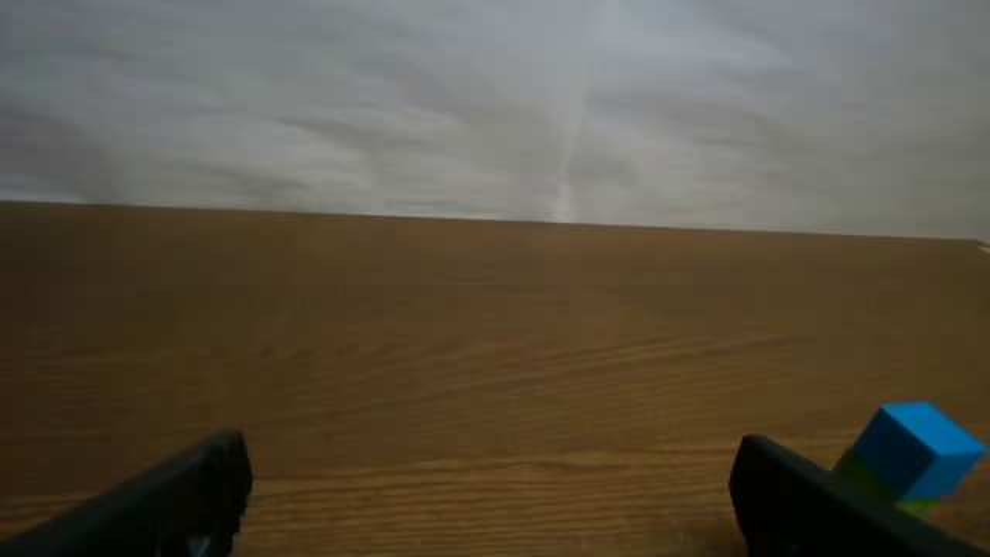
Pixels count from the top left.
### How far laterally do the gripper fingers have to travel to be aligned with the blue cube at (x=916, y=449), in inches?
6.6 to the right

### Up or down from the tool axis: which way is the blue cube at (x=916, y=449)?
down

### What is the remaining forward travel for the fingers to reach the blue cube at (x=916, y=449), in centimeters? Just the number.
8.8

